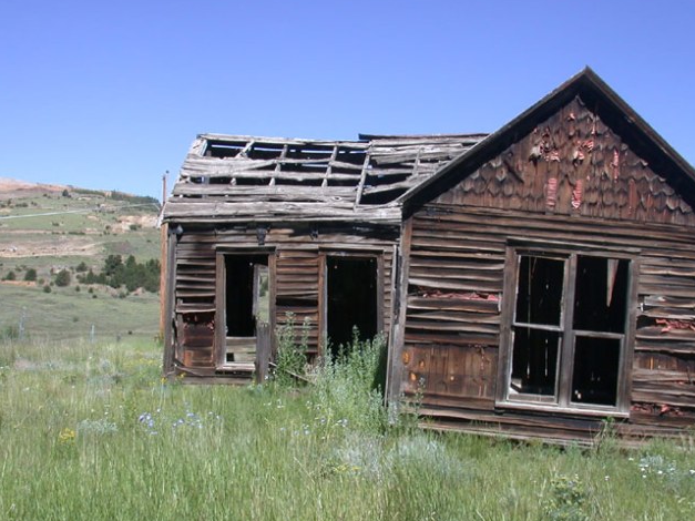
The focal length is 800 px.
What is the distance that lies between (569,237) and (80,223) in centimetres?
5215

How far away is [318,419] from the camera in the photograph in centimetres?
910

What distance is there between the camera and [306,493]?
5608 millimetres

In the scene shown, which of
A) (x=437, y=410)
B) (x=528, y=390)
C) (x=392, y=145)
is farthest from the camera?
(x=392, y=145)

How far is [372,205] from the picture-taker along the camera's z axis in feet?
46.2

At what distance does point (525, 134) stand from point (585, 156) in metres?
0.81

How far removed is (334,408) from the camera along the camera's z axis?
9568mm

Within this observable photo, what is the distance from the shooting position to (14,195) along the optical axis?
70.7m

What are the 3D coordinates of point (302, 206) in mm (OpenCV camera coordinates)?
(-801, -953, 14242)

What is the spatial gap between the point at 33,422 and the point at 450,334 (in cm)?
494

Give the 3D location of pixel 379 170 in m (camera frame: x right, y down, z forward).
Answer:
(0.60, -1.69, 14.97)

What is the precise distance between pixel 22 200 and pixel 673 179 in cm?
6491

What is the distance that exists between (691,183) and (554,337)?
180 inches

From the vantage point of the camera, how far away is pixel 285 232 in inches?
563

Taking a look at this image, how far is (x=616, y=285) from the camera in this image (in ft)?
40.2

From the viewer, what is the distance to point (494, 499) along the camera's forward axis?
598 cm

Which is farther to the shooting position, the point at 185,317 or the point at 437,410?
the point at 185,317

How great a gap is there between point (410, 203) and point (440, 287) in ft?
3.66

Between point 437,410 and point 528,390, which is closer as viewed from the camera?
point 437,410

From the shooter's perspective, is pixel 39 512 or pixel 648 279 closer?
pixel 39 512

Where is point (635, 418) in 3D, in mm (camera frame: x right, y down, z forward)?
(3622, 1985, 9951)

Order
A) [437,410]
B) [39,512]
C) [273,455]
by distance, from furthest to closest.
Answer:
[437,410], [273,455], [39,512]

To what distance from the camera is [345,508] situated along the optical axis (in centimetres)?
539
